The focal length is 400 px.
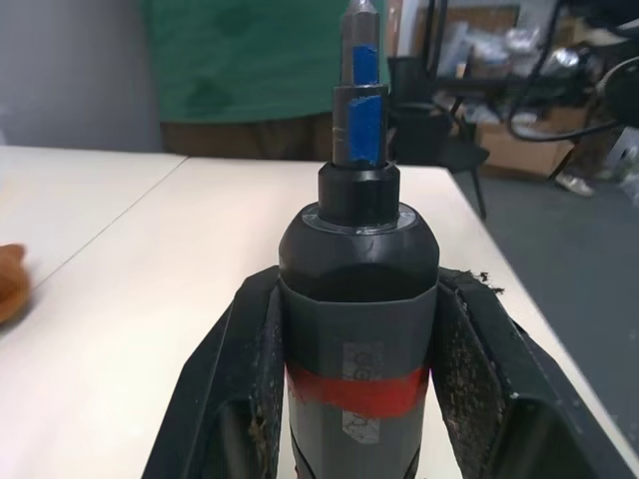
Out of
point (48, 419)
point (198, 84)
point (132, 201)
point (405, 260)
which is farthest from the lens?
point (198, 84)

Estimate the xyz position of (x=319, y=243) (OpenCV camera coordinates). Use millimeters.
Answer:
(0, 0, 75)

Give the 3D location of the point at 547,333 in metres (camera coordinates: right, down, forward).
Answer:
(0.164, 0.067, 0.282)

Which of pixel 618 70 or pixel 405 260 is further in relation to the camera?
pixel 618 70

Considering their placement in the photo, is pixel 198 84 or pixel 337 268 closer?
pixel 337 268

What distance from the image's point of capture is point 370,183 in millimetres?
74

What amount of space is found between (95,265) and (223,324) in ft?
1.048

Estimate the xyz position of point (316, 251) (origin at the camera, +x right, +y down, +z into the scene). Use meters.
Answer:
(-0.001, 0.002, 0.075)

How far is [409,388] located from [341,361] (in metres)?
0.016

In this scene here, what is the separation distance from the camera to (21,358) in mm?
245

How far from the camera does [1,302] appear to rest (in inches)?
9.83

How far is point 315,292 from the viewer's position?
0.246ft

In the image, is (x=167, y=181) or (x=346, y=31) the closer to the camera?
(x=346, y=31)

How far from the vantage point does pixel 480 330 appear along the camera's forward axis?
0.067 m

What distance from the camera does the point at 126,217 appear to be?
42.3 cm

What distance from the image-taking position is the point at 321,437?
0.285 ft

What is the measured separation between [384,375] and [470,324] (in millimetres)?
20

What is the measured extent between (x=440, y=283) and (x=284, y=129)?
55.3 cm

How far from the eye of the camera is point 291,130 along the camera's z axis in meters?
0.600

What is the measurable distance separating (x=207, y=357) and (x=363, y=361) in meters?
0.030

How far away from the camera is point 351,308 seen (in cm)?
7.4

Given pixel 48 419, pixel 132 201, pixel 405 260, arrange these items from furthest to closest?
pixel 132 201, pixel 48 419, pixel 405 260

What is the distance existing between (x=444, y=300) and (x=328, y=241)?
0.087ft
